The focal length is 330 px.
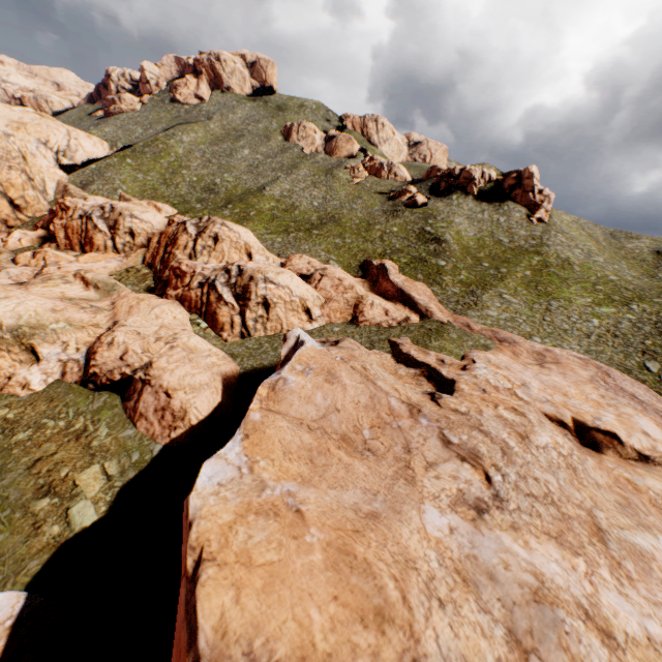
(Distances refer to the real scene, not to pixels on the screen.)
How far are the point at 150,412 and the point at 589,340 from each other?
4388 centimetres

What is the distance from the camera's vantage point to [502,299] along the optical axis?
41.9 m

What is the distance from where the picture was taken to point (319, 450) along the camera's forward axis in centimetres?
1747

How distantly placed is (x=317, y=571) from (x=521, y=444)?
43.0 ft

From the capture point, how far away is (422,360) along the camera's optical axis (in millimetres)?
28562

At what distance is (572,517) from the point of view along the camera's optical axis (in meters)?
15.8

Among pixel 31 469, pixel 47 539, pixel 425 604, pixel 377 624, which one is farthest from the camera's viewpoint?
pixel 31 469

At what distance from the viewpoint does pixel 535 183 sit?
64.3 metres

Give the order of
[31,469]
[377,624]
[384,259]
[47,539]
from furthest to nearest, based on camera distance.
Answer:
[384,259] > [31,469] > [47,539] > [377,624]

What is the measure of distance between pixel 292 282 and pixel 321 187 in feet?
157

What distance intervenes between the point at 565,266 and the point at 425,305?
28.1 m

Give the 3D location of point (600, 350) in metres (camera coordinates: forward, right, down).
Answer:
(34.88, 28.39, 2.02)

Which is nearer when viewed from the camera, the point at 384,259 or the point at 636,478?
the point at 636,478

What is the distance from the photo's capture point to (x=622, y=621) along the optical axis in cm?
1222

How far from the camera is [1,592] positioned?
17016mm

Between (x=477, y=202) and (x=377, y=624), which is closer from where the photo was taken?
(x=377, y=624)

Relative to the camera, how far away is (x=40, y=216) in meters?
60.0

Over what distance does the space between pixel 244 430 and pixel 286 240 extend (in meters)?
45.2

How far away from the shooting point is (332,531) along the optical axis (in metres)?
12.6

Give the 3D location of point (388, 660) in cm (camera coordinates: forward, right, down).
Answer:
(916, 159, 912)

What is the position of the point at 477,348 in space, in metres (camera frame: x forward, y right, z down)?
(33.72, 14.91, 1.74)

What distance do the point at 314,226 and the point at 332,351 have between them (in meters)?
43.5

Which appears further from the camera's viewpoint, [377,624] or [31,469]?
[31,469]
